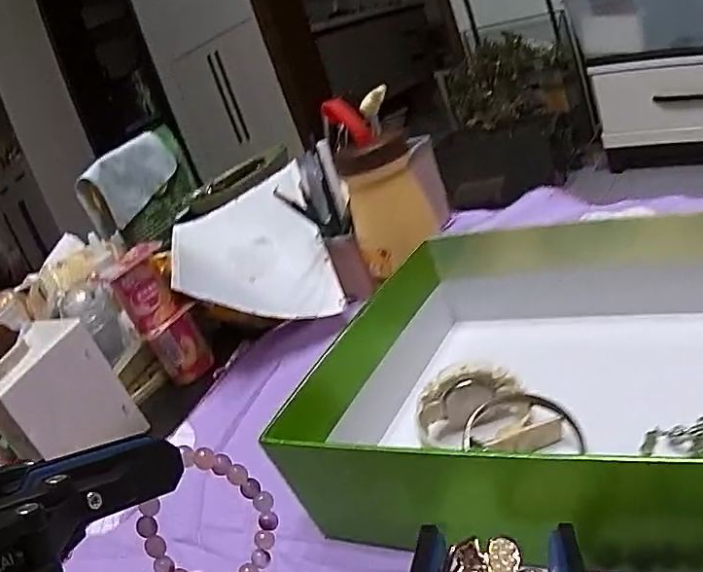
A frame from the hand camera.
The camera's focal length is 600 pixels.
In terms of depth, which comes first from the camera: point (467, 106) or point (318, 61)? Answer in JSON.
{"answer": "point (467, 106)"}
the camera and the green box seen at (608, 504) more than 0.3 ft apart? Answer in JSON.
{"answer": true}
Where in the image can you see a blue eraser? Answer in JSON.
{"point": null}
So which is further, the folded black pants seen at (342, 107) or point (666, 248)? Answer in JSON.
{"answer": null}
